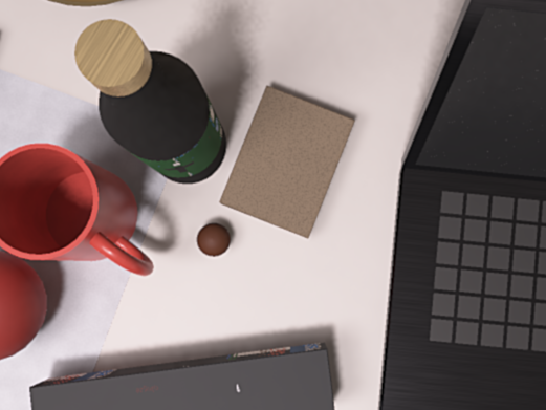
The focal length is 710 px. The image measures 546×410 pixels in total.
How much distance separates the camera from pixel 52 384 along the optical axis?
1.606 ft

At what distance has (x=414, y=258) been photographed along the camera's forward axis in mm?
519

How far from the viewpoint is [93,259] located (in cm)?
51.5

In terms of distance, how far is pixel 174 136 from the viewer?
0.39 m

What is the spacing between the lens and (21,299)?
47.7 cm

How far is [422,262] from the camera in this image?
518 millimetres

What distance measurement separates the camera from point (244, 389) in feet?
1.59

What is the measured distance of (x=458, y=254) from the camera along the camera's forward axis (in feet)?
1.70
